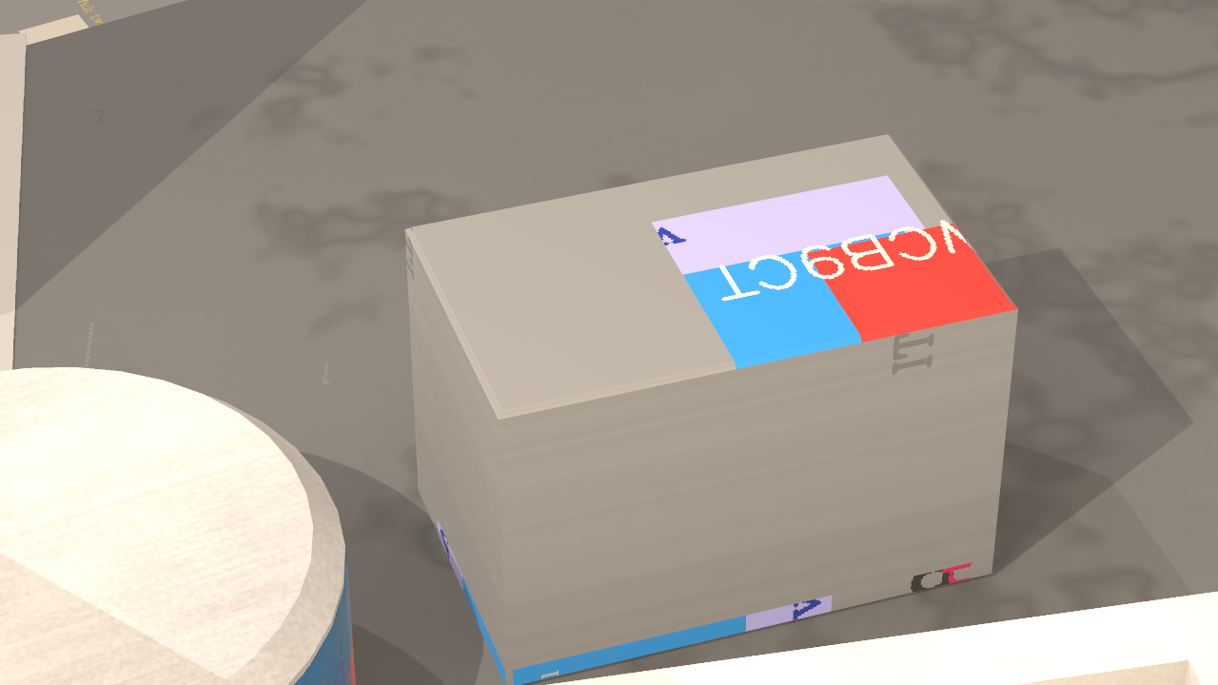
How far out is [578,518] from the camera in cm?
42.1

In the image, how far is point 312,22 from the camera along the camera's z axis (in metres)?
0.576

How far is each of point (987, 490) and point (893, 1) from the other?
16.2 cm

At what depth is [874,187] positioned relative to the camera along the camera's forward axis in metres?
0.447

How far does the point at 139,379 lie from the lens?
1.429 feet

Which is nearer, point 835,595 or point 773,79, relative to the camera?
point 835,595

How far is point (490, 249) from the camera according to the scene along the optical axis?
0.435 metres

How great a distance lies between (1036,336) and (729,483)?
93mm

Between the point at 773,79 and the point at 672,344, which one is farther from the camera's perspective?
the point at 773,79

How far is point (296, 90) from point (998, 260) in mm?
131

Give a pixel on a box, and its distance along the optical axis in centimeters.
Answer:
[706, 403], 41.7 centimeters

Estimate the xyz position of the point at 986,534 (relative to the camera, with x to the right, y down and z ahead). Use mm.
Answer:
(54, 28, 450)

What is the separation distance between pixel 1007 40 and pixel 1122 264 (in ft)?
0.231

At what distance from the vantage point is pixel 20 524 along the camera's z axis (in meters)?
0.411

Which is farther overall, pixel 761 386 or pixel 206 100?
pixel 206 100

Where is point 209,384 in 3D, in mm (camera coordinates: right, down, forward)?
(-63, 7, 491)

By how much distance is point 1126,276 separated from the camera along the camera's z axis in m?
0.514

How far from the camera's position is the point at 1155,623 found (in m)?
0.338
